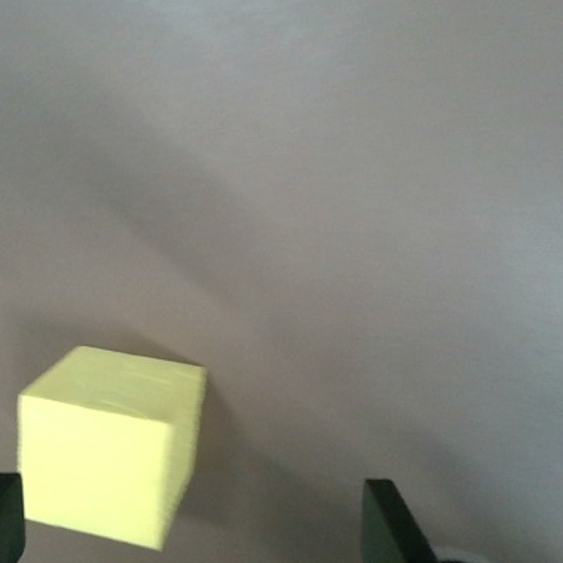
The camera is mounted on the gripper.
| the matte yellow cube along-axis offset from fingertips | 6.4 centimetres |
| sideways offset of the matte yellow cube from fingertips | left 3.8 centimetres |
